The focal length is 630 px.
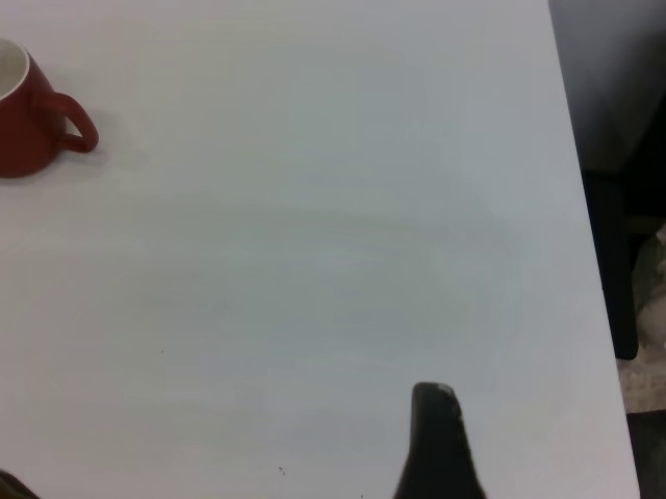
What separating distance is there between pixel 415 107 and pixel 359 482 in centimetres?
34.8

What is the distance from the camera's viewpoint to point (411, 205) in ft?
1.820

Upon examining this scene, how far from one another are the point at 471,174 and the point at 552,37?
204mm

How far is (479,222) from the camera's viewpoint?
0.550 meters

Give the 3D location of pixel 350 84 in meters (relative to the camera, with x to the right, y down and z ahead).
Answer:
(0.022, -0.166, 0.616)

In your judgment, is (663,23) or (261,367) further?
(663,23)

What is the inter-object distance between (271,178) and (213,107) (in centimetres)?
9.5

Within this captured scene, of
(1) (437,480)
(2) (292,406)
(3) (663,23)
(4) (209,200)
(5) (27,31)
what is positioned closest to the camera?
(1) (437,480)

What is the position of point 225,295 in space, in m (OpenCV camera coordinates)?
(-0.081, 0.033, 0.504)

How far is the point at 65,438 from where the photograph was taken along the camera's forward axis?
44.6 cm

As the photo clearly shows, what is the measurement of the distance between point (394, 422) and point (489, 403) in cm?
7.3

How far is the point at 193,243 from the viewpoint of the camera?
524mm

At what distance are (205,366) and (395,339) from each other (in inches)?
5.80

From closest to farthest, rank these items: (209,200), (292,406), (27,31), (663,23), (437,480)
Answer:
(437,480) < (292,406) < (209,200) < (27,31) < (663,23)

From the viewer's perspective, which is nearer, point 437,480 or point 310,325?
point 437,480

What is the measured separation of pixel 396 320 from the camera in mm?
502

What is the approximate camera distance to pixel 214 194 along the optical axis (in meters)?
0.548

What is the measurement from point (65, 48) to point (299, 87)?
0.228m

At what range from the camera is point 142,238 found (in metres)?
0.524

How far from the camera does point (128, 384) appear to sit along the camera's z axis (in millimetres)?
467

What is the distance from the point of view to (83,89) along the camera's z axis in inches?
23.34

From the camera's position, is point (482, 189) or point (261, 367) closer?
point (261, 367)

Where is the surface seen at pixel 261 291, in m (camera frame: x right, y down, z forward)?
(-0.053, 0.030, 0.508)
